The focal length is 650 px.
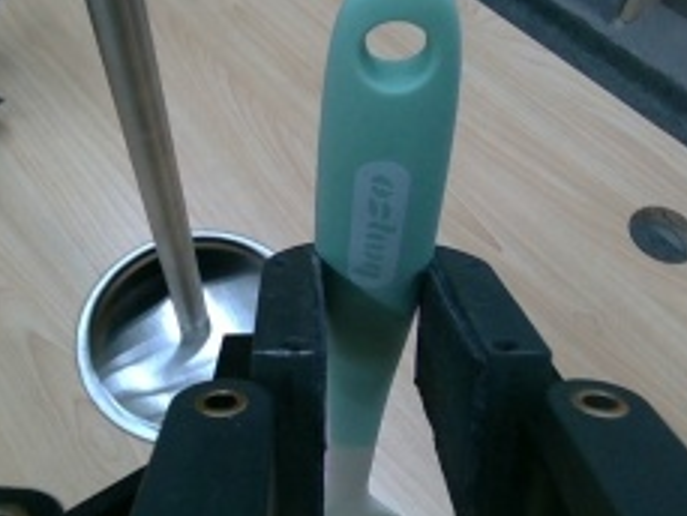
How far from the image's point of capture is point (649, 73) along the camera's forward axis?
4.908ft

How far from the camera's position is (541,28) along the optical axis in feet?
5.216

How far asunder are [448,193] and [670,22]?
1396mm

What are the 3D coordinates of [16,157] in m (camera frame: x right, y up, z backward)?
(-0.242, 0.075, -0.471)

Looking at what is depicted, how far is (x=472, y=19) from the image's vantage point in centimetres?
58.8

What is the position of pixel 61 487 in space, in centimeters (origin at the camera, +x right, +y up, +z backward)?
(-15.4, -12.5, -34.8)

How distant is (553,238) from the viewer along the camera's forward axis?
463 millimetres

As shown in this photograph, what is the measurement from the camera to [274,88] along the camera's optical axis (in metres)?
0.525

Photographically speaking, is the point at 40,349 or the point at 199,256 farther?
the point at 199,256

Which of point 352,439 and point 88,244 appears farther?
point 88,244

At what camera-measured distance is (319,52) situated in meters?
0.552

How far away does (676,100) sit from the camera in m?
1.478

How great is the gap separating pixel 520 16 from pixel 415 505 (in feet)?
4.918

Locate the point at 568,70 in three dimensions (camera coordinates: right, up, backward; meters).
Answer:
(0.189, 0.159, -0.558)

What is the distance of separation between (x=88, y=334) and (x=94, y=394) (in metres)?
0.038

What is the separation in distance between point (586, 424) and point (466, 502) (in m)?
0.022

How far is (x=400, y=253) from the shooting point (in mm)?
97

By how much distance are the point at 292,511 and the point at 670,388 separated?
15.34 inches

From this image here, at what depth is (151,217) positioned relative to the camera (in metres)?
0.293

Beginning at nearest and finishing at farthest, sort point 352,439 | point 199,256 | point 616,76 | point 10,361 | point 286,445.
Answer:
point 286,445, point 352,439, point 10,361, point 199,256, point 616,76

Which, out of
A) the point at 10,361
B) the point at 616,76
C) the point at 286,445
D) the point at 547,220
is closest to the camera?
the point at 286,445

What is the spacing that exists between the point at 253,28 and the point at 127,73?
1.214 ft

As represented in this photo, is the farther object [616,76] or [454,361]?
[616,76]
